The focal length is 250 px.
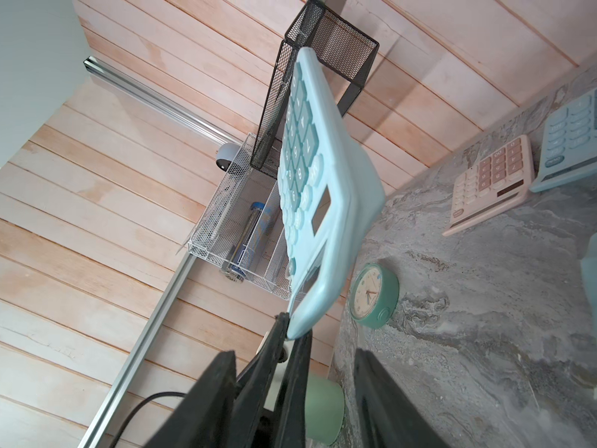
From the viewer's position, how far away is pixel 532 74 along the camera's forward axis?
1.332 feet

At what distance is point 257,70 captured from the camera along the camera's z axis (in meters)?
0.588

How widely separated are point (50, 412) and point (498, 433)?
0.839m

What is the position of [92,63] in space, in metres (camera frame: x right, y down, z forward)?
(-0.636, -0.463, 0.759)

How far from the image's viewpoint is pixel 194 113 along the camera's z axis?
805mm

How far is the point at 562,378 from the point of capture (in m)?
0.240

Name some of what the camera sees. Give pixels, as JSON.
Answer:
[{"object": "calculator", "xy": [324, 195]}]

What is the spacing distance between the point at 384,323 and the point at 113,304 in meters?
0.667

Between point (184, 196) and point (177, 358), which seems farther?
point (184, 196)

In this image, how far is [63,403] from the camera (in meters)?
0.568

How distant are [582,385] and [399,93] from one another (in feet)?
1.604

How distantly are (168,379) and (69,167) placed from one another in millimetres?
617

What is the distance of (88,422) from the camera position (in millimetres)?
571

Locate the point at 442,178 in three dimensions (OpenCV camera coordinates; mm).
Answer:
(309, -91, 538)

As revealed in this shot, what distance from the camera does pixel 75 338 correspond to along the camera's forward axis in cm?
60.5

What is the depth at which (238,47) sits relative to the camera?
1.835 ft

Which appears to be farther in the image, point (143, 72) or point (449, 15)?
point (143, 72)

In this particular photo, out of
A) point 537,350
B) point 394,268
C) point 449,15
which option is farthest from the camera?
point 394,268
